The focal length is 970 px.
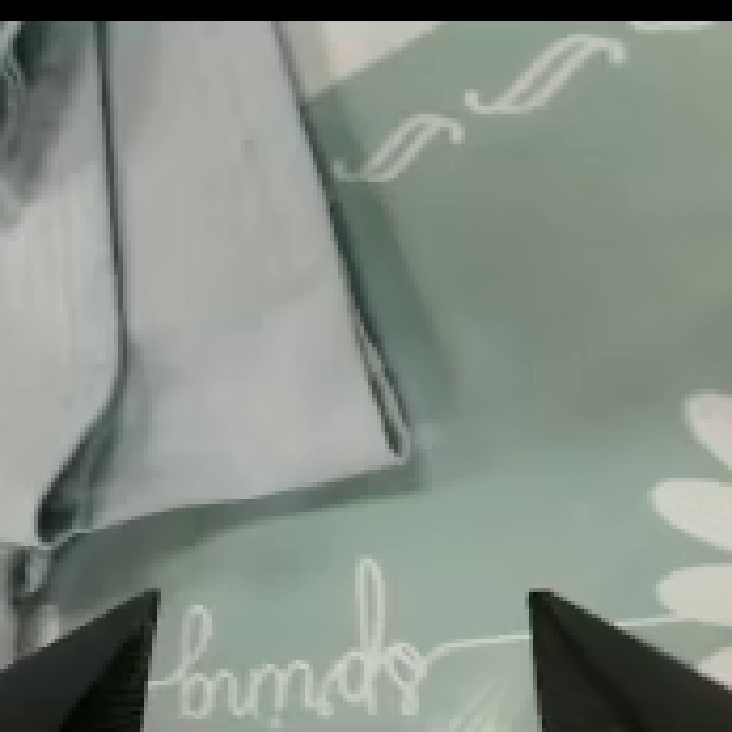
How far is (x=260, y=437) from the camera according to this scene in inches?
10.41

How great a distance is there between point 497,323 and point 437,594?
0.242 feet

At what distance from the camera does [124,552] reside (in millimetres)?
308

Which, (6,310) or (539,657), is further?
(6,310)

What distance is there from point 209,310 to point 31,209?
0.07 meters

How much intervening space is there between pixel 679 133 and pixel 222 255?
120 mm

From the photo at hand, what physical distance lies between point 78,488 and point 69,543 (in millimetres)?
41

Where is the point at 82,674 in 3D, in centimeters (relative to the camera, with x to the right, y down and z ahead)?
(-4.4, 4.8, 14.8)

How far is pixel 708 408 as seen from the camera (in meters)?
0.20

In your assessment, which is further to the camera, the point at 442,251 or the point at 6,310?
the point at 6,310

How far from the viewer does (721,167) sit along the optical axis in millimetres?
192

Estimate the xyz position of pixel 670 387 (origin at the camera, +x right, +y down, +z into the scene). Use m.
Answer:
(0.064, 0.005, 0.206)

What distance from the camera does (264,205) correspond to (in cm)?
25.0

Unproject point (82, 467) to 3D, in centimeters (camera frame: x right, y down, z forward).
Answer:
(-8.7, 3.1, 29.3)

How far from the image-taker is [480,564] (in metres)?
0.24

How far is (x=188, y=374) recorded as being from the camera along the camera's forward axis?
275mm

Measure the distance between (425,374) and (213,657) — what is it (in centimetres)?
12.4

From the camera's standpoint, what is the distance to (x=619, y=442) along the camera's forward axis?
0.703ft

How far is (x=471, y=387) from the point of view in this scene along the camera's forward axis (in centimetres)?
23.1

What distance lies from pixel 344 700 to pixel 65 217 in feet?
0.54
